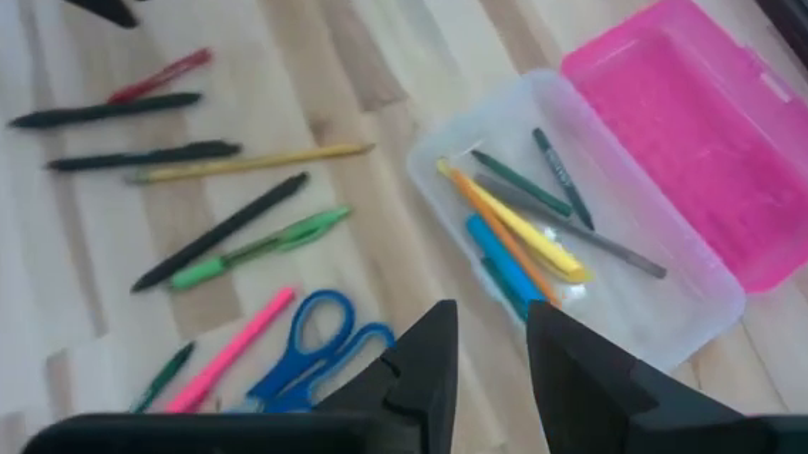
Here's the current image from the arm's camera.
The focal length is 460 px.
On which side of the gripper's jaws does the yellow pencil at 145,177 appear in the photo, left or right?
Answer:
left
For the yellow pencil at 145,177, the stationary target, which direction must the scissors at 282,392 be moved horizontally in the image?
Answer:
left
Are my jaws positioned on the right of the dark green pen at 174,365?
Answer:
Yep
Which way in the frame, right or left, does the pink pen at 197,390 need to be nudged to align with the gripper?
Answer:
right
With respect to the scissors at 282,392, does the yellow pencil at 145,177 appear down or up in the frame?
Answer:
up
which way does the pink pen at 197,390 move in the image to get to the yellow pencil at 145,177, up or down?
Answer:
up
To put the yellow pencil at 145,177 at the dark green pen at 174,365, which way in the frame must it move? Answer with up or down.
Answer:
down
